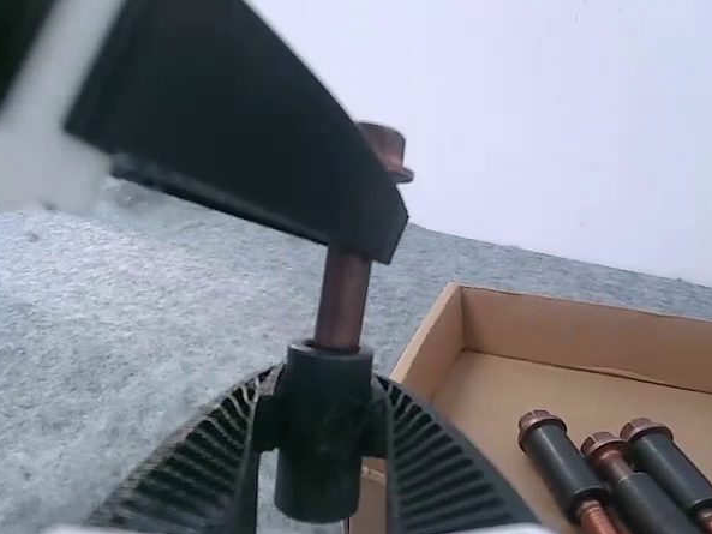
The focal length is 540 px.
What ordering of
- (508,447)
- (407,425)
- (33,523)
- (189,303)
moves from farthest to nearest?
(189,303) → (508,447) → (33,523) → (407,425)

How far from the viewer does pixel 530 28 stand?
1.378 feet

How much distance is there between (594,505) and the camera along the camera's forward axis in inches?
7.61

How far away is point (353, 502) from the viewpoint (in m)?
0.118

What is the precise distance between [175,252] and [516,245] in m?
0.302

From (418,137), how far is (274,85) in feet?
1.497

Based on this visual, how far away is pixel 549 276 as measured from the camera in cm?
42.4

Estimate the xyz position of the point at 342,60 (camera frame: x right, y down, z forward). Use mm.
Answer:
(-13, -201, 527)

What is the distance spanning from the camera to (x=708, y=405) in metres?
0.267

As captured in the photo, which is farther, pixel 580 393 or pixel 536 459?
pixel 580 393

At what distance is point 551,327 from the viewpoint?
291 millimetres

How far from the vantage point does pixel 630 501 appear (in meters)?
0.194

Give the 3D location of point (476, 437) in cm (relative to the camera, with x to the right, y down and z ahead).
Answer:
(5.5, 7.8, 24.7)

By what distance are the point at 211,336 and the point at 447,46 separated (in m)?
0.313

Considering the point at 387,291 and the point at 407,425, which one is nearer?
the point at 407,425

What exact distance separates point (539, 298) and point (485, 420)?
74 mm

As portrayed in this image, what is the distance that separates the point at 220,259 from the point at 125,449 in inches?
9.27

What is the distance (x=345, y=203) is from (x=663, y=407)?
0.810 ft

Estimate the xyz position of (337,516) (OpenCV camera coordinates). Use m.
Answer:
(-0.004, 0.053, 0.116)

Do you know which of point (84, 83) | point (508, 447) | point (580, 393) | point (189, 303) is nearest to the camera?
point (84, 83)

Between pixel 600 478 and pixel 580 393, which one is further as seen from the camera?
pixel 580 393

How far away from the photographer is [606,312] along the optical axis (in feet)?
0.918

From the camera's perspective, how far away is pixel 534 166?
0.453 meters
